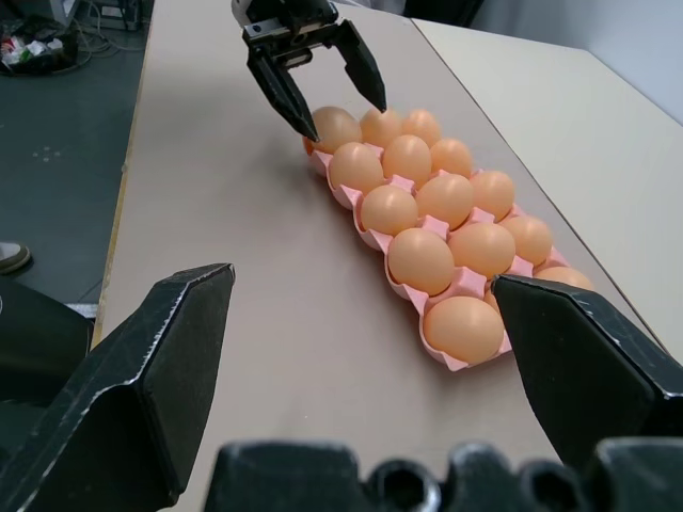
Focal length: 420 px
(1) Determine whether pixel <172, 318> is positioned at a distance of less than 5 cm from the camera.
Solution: nope
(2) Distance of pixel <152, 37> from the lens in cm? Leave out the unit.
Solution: 46.5
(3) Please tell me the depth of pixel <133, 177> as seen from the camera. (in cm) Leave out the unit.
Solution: 30.6
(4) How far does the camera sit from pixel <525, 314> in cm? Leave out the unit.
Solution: 8.8
